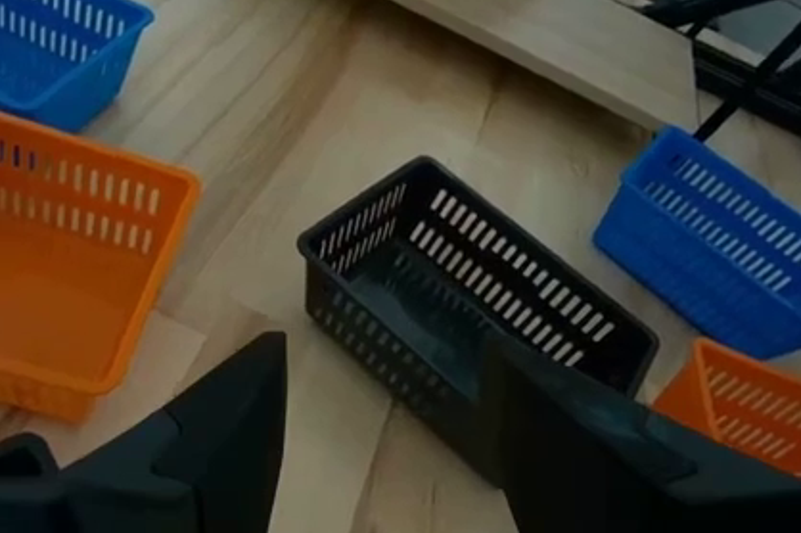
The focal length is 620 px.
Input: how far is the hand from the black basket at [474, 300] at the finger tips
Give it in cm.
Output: 25.8 cm
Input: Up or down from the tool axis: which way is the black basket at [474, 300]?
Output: down
